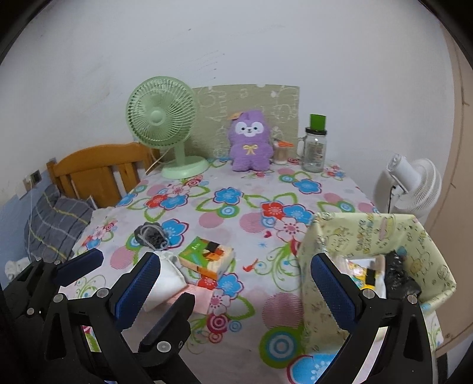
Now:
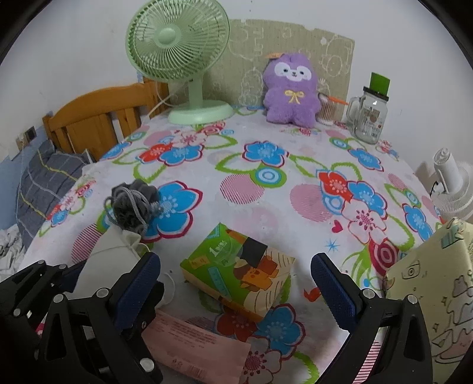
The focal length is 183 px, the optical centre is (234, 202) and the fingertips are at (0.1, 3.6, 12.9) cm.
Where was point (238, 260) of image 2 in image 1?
[205, 250]
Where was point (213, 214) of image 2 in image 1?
[195, 234]
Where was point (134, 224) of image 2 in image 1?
[161, 242]
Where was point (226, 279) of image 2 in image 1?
[198, 257]
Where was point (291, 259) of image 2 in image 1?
[231, 249]
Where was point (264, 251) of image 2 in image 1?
[217, 246]
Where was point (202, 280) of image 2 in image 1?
[188, 260]
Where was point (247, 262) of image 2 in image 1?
[209, 251]
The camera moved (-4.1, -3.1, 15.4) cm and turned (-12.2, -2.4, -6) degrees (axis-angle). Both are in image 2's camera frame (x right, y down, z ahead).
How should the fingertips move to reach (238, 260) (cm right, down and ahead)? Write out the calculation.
Match in image 1: (205, 250)
Lens distortion: small
Corrected for the turn = (205, 250) rotated by (12.2, 2.4, 6) degrees = (211, 207)
Disparity in y = 207 − 260 = -53 px
Pixels from centre = 207 − 202 = 5 px
Depth = (focal length × move down − pixels from centre × move ahead) / disparity = (183 × (-3.1) − 5 × 15.4) / (-53) = (-567.3 − 77) / (-53) = -644.3 / (-53) = 12.2 cm
Right of the camera = (x − centre x) × depth / focal length = (238 − 234) × 12.2 / 183 = 0.3 cm
Down from the camera = (y − centre y) × depth / focal length = (260 − 202) × 12.2 / 183 = 3.9 cm
Offset = (right, down, depth) − fingertips = (0.3, 3.9, 12.2) − (0.1, 3.6, 12.9) = (0.2, 0.3, -0.7) cm
Between the fingers? yes
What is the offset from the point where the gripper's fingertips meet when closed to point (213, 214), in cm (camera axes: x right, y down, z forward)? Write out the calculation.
Match in image 1: (195, 234)
Lens distortion: too large to triangulate
Depth ≈ 19.0 cm
Right of the camera = (x − centre x) × depth / focal length = (213 − 234) × 19.0 / 183 = -2.2 cm
Down from the camera = (y − centre y) × depth / focal length = (214 − 202) × 19.0 / 183 = 1.2 cm
Offset = (right, down, depth) − fingertips = (-2.2, 1.2, 19.0) − (0.1, 3.6, 12.9) = (-2.3, -2.4, 6.1) cm
Between the fingers? no
